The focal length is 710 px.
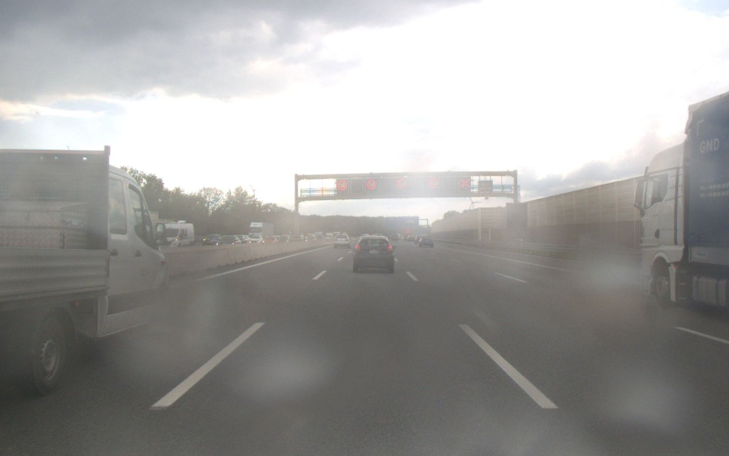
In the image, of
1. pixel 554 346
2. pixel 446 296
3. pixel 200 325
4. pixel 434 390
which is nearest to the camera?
pixel 434 390

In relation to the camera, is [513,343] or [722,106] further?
[722,106]

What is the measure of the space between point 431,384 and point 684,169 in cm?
1009

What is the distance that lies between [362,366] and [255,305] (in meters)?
7.51

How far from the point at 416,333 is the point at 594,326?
333 cm

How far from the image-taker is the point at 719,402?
661 cm

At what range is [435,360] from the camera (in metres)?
8.88

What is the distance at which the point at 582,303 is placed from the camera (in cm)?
1639

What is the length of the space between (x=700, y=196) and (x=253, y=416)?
37.5 ft

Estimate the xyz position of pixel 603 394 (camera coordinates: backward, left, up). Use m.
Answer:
(-6.94, -2.34, -1.56)

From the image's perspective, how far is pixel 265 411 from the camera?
6.20 m

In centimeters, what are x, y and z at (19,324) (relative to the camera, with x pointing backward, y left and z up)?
(-647, 309, -82)

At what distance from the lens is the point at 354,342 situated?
10.2 m

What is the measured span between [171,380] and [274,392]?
48.7 inches

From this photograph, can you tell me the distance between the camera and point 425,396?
690 centimetres

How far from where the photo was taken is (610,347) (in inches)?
388

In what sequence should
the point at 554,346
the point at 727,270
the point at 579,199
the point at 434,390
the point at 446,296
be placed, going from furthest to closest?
the point at 579,199, the point at 446,296, the point at 727,270, the point at 554,346, the point at 434,390

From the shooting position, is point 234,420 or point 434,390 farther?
point 434,390

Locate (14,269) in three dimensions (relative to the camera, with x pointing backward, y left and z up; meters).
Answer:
(-5.88, 2.84, -0.32)

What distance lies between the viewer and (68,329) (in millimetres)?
7016

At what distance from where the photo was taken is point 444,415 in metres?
6.12

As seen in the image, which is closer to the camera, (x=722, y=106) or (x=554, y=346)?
(x=554, y=346)

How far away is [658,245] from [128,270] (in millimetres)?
12078
